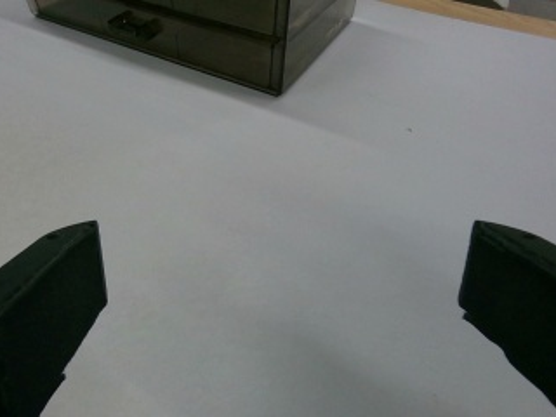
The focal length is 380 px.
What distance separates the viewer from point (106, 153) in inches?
7.88

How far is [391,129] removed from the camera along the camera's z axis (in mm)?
228

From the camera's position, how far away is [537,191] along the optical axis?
202 millimetres

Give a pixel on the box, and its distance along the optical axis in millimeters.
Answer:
(211, 26), 229 millimeters

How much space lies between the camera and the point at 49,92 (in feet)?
0.765

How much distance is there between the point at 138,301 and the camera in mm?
147

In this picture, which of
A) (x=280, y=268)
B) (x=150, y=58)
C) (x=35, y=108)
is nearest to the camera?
(x=280, y=268)

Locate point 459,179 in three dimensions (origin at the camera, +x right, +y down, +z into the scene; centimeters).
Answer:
(9.4, -1.5, 20.4)

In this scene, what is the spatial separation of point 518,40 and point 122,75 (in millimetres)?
305

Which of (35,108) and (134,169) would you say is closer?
(134,169)

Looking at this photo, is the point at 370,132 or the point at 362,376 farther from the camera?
the point at 370,132

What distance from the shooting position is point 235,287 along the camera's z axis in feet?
0.505

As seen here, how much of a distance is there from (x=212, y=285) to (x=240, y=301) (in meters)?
0.013

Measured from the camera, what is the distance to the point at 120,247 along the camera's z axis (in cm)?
16.2

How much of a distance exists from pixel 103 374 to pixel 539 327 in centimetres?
12.8

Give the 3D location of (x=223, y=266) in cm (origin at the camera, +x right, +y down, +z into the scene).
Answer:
(-2.4, 2.5, 16.0)

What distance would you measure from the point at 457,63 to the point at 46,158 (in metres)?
0.282

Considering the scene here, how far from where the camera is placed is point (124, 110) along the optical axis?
0.226 meters
